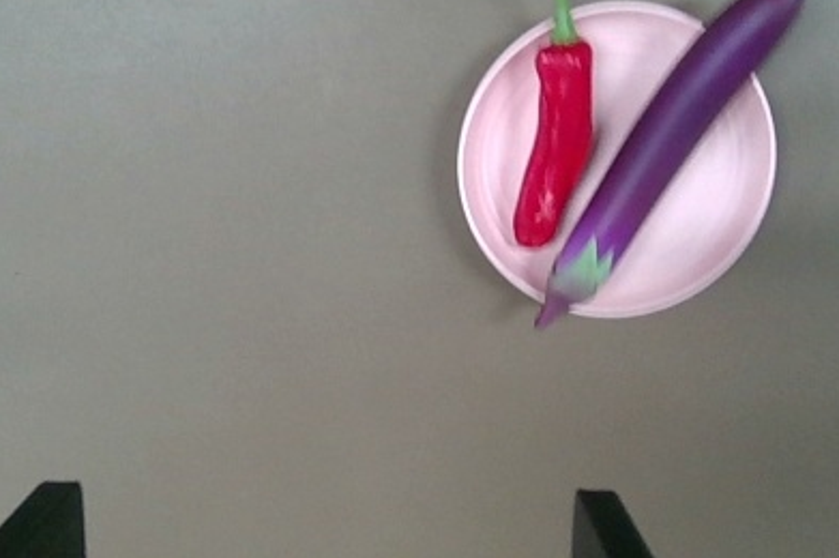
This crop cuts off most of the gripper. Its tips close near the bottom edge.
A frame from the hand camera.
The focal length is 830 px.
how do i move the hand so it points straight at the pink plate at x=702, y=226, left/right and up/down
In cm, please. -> right by 22.1 / up by 2.8
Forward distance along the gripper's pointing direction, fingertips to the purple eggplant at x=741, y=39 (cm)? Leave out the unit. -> 31.6
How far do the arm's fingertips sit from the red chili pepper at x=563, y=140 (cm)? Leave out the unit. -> 38.4
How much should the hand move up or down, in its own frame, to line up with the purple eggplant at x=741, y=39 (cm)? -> up by 14.0
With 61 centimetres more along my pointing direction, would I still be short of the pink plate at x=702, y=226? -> No
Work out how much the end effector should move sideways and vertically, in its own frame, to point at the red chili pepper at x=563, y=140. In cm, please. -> right by 12.0 / up by 8.4
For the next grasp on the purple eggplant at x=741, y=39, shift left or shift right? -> right
